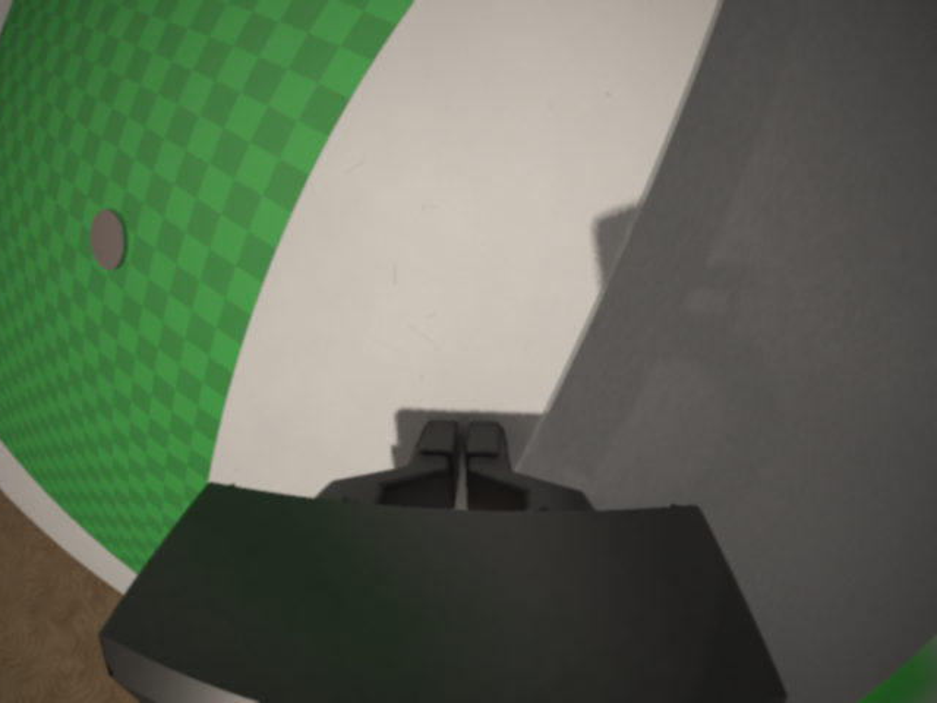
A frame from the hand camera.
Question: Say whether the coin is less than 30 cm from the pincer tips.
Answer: yes

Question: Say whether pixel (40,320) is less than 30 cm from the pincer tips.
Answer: yes

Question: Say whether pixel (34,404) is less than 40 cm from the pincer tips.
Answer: yes

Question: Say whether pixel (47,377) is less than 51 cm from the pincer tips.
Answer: yes

